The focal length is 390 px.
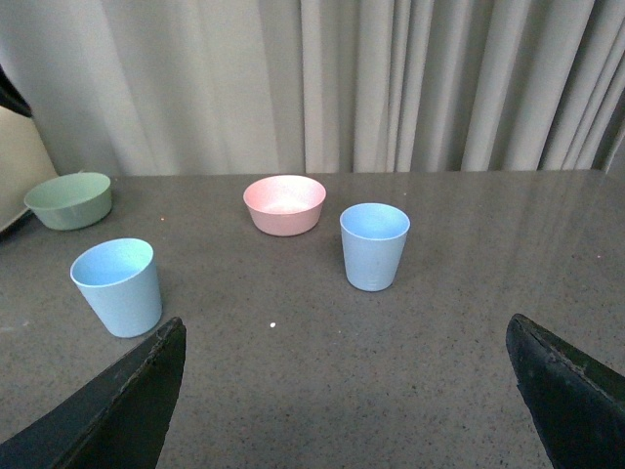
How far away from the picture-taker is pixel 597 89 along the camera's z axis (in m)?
0.631

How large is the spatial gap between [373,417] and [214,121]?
570 mm

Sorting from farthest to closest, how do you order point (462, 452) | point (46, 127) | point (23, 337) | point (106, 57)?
1. point (46, 127)
2. point (106, 57)
3. point (23, 337)
4. point (462, 452)

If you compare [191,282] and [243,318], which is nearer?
[243,318]

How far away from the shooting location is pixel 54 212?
564mm

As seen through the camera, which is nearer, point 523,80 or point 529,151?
point 523,80

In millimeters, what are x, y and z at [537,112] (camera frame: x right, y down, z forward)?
(388, -218, 666)

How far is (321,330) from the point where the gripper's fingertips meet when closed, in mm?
315

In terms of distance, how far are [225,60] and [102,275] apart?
40.4cm

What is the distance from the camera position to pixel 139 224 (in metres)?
0.591

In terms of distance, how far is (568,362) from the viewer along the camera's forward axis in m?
0.079

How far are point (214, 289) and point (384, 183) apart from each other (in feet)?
1.248

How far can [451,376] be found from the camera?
1.176 feet

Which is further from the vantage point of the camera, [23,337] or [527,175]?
[527,175]

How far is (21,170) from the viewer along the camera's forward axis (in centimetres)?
61.9

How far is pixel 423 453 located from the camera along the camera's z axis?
29.9 centimetres

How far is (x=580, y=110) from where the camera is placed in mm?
653

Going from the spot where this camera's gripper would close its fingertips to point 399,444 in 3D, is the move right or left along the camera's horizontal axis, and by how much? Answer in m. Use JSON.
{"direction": "right", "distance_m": 0.061}

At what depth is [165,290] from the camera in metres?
0.463

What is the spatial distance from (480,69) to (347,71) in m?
0.228

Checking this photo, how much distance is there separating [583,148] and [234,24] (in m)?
0.649

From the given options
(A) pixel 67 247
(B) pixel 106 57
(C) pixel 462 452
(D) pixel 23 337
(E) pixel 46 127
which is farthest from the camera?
(E) pixel 46 127

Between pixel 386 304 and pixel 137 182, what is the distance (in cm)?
52.2

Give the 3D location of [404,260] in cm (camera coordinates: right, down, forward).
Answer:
(12.0, 2.8, 51.0)

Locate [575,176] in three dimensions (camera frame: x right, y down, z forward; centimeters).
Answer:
(49.4, -11.8, 72.4)

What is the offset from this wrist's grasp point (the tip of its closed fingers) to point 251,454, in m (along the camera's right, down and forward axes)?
(-0.056, 0.145, 0.200)

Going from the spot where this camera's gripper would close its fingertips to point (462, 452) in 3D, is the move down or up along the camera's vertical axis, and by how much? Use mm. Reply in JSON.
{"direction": "down", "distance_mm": 144}
